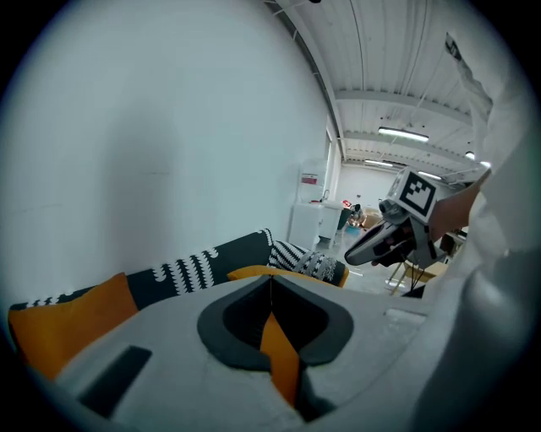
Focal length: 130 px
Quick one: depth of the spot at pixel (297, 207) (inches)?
52.9 in

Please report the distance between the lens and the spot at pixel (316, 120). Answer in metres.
1.621 m

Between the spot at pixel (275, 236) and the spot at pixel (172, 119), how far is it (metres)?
1.123 m

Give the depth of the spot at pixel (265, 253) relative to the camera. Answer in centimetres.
91.1 cm

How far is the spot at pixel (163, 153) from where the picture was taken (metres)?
0.361 m

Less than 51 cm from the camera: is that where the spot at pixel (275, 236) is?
No

